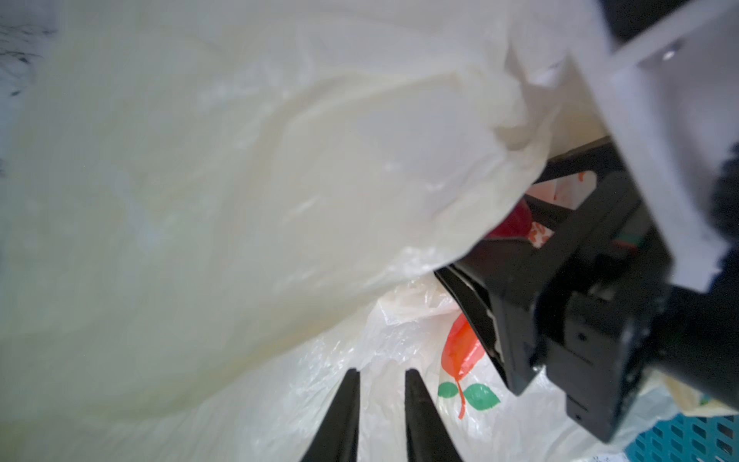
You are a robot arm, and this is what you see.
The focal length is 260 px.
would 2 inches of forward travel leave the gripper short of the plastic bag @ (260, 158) Yes.
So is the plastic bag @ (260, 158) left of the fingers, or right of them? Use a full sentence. To line up with the plastic bag @ (260, 158), the gripper must shift left.
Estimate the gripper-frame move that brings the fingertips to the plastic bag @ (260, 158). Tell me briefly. Move 2.9 inches left, 2.2 inches up and 4.1 inches forward.
